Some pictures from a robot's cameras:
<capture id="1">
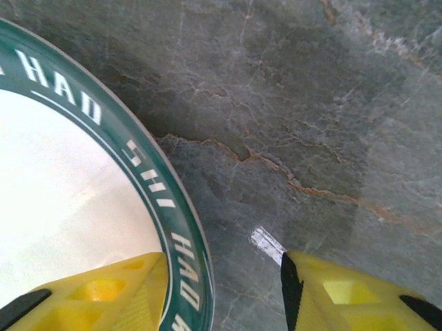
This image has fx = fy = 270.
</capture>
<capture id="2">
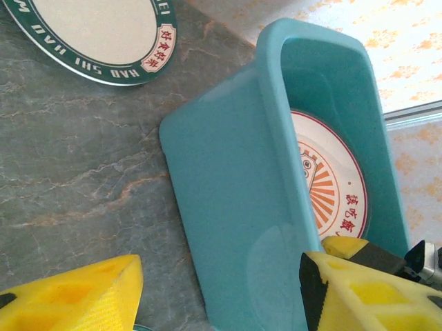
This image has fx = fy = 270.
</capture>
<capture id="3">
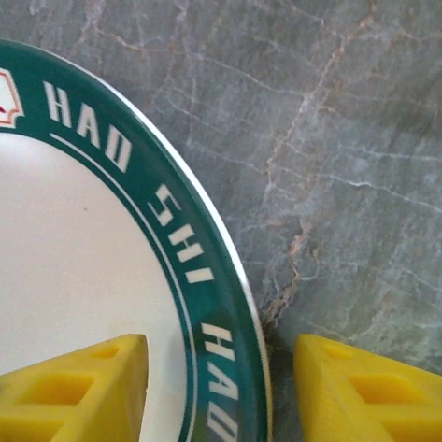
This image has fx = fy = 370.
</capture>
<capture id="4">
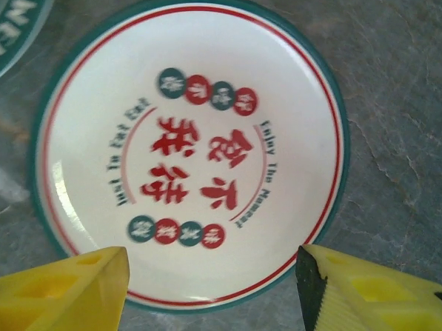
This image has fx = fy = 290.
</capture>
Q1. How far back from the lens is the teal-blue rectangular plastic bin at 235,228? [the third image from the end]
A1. approx. 24.3 cm

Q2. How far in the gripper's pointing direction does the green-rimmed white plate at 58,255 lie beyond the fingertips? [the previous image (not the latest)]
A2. approx. 3.0 cm

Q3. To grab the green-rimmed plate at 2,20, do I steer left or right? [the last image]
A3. left

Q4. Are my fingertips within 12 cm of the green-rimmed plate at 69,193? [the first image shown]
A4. yes

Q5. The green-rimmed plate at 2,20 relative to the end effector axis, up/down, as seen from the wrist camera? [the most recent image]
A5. up 7.0 cm

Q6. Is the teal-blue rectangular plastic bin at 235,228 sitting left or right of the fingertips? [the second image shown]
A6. right

